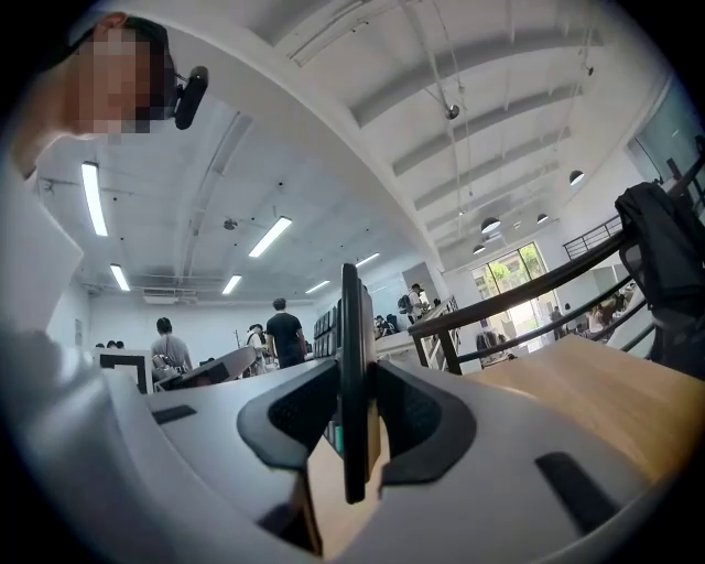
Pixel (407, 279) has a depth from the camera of 6395 mm.
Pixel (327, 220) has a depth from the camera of 4227 mm.
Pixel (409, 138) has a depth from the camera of 2491 mm.
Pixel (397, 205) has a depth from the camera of 1714 mm.
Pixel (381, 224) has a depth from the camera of 5095 mm.
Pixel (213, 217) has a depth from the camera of 2679 mm.
